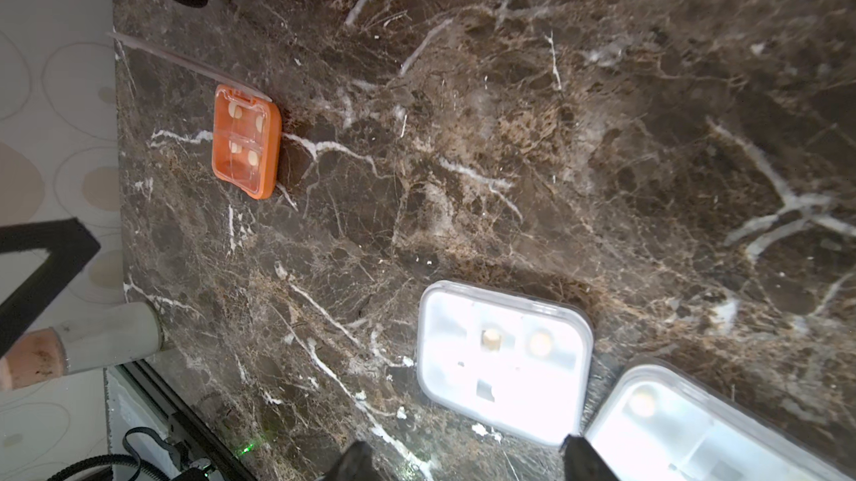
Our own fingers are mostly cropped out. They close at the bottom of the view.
In this image, is the orange pillbox less than 20 inches from the tips of the fingers?
[A] No [B] Yes
[B] Yes
